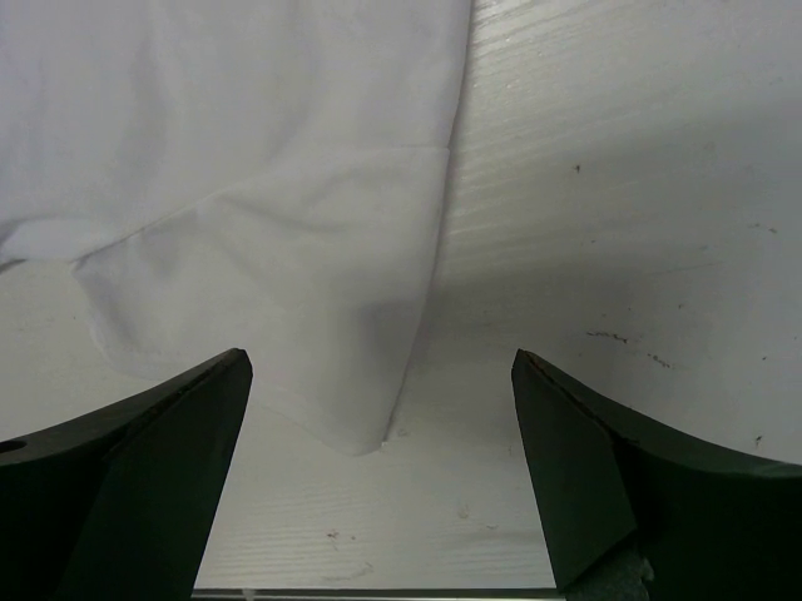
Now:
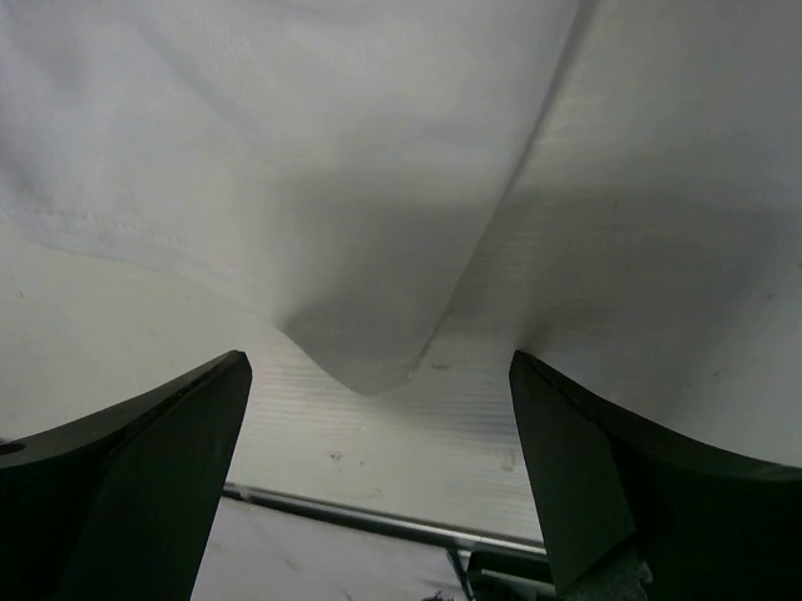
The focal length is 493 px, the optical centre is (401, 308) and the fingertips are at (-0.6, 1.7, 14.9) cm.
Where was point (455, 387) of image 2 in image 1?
[417, 450]
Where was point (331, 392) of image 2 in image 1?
[328, 471]
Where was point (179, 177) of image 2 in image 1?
[229, 321]
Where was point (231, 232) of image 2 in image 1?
[261, 353]
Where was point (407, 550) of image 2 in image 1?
out of view
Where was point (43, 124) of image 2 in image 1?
[147, 295]
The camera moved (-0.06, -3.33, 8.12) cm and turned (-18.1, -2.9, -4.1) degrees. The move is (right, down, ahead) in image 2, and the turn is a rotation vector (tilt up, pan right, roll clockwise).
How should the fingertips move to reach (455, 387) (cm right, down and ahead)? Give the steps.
Same point in image 1: (417, 450)
Lens distortion: small
Corrected for the turn = (417, 450) rotated by (18.1, 2.9, 4.1) degrees = (437, 292)
Parallax in y = 292 - 387 = -95 px
Pixels from centre = 292 - 308 = -16 px
Depth = (focal length * move down - pixels from centre * move ahead) / parallax = (493 * (-3.33) - (-16) * 8.12) / (-95) = (-1641.69 - (-129.92)) / (-95) = -1511.77 / (-95) = 15.9 cm
Right of the camera = (x - centre x) * depth / focal length = (455 - 401) * 15.9 / 493 = 1.7 cm
Down from the camera = (y - centre y) * depth / focal length = (387 - 308) * 15.9 / 493 = 2.5 cm
From the fingertips = (right, down, depth) - fingertips = (1.7, 2.5, 15.9) - (-0.6, 1.7, 14.9) = (2.3, 0.8, 1.0) cm
Between the fingers? maybe
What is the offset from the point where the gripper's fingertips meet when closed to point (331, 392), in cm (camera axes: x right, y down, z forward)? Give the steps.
Same point in image 1: (328, 471)
Lens distortion: small
Corrected for the turn = (328, 471) rotated by (18.1, 2.9, 4.1) degrees = (351, 305)
Parallax in y = 305 - 392 = -87 px
Pixels from centre = 305 - 308 = -3 px
Depth = (focal length * move down - pixels from centre * move ahead) / parallax = (493 * (-3.33) - (-3) * 8.12) / (-87) = (-1641.69 - (-24.36)) / (-87) = -1617.33 / (-87) = 18.6 cm
Right of the camera = (x - centre x) * depth / focal length = (331 - 401) * 18.6 / 493 = -2.6 cm
Down from the camera = (y - centre y) * depth / focal length = (392 - 308) * 18.6 / 493 = 3.2 cm
From the fingertips = (right, down, depth) - fingertips = (-2.6, 3.2, 18.6) - (-0.6, 1.7, 14.9) = (-2.0, 1.5, 3.7) cm
Between the fingers? no
